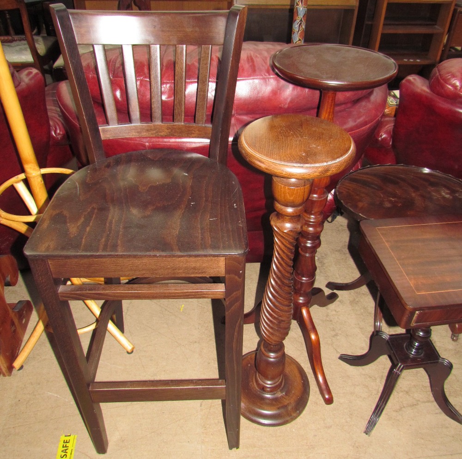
Which one is more in the foreground, the oak plant stand or the red leather sofa near (246, 108)? Answer: the oak plant stand
Figure out the length of the oak plant stand. Answer in metres. A rough figure will do. Answer: Looks like 0.8 m.
